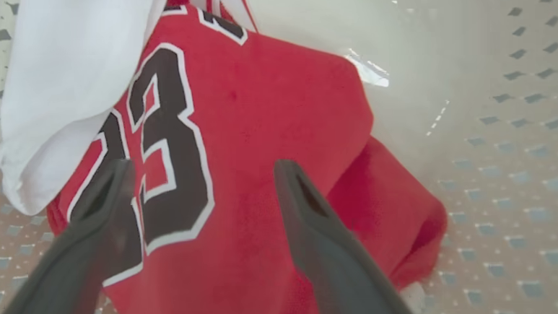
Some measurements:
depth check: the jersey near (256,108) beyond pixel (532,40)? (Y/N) N
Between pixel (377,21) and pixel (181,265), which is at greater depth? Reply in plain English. The more distant is pixel (377,21).
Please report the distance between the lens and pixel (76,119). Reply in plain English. I'd estimate 145 mm.
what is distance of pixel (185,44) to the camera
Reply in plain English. Pixel (185,44) sits about 136 mm away.
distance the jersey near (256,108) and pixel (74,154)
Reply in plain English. Estimated: 88 mm.
